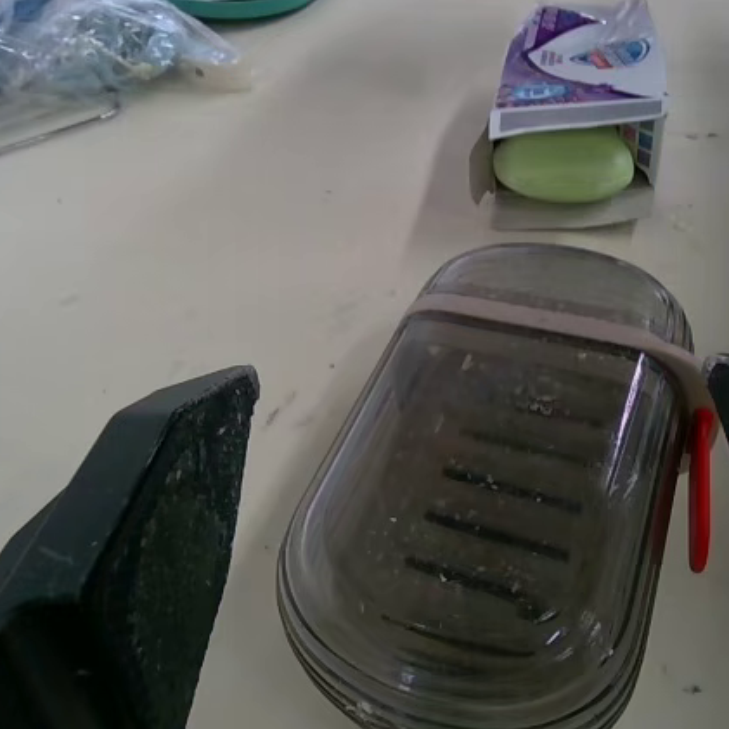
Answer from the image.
Prompt: Does the green soap bar come before or after the image centre in a right-to-left scan?
A: before
B: after
Response: A

Prompt: If the green soap bar were pushed to the left in the image, would it end up nearer the photo's centre?
A: no
B: yes
Response: B

Prompt: Should a rope on the case located at (497, 480) be pulled rightwards to centre it in the frame?
A: no
B: yes
Response: A

